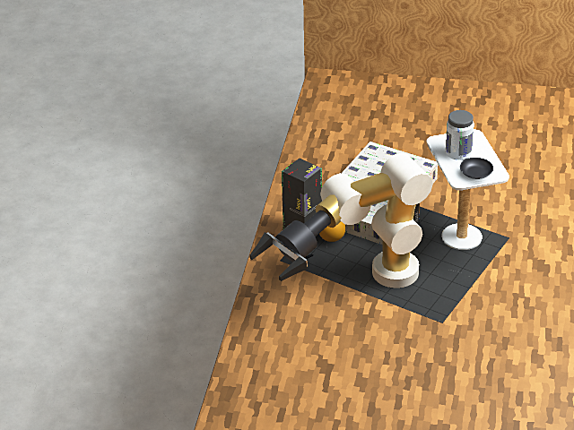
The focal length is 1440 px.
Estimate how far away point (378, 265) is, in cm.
348.2
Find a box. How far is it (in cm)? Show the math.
Position in the image: (300, 191)
Edges: (282, 193), (319, 193)
Apparent size = 319 − 282 = 37 px
True size ≈ 9.1 cm
Distance from the camera = focal length × true size ÷ apparent size = 1440 × 9.1 ÷ 37 = 354.2 cm
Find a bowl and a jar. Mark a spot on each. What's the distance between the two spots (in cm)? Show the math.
Bowl: at (476, 167), depth ≈ 342.0 cm
Jar: at (459, 134), depth ≈ 340.1 cm
Gap in the image plane ≈ 8.9 cm
Depth gap = 342.0 − 340.1 = 1.9 cm
Straight-line distance = √(gap in the image plane² + depth gap²) = √(8.9² + 1.9²) = 9.1 cm
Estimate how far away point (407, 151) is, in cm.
390.9
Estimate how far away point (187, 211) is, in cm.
471.3
